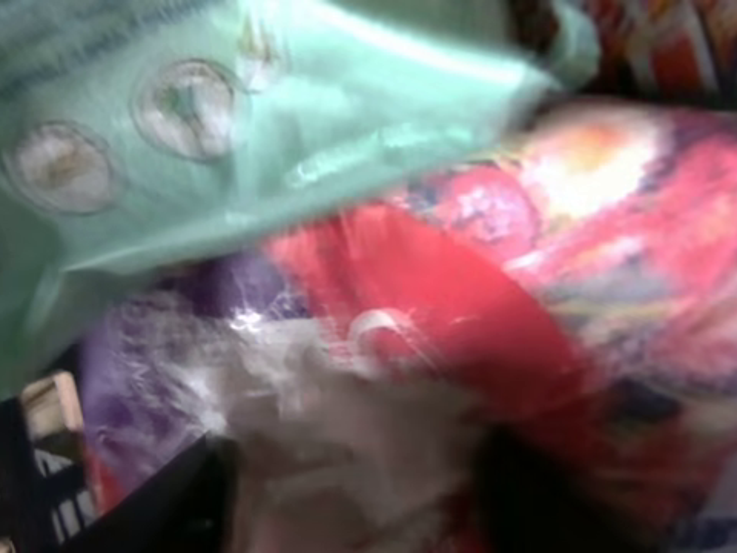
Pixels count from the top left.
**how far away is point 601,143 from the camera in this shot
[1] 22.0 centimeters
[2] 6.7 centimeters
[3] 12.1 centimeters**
[2]

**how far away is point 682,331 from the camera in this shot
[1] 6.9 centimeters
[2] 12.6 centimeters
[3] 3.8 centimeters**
[1]

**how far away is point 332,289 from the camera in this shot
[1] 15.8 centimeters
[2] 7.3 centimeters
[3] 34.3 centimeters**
[2]

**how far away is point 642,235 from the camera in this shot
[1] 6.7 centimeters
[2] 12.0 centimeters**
[1]

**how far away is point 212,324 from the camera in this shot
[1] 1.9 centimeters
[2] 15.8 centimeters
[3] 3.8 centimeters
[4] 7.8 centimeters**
[4]

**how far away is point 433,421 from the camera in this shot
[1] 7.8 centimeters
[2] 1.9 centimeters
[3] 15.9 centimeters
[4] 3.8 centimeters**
[1]

